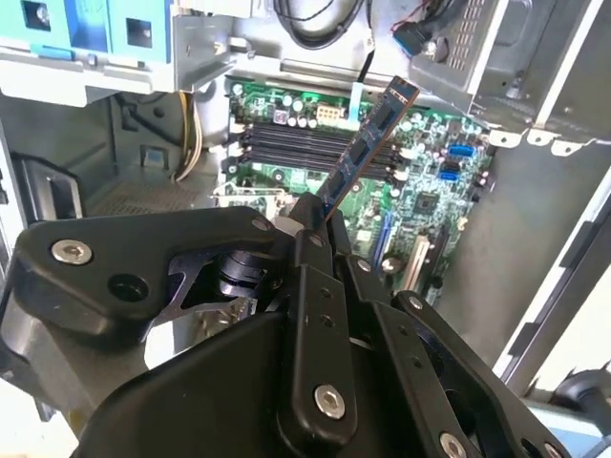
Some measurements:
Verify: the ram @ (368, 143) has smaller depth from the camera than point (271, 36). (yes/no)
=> yes
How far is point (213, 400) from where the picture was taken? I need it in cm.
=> Depth: 6.1 centimeters.
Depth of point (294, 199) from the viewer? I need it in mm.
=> 368 millimeters, roughly.
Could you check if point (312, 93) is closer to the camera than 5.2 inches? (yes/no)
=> no
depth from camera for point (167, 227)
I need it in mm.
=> 90 millimeters or so.
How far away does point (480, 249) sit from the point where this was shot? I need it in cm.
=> That's 35.8 centimeters.
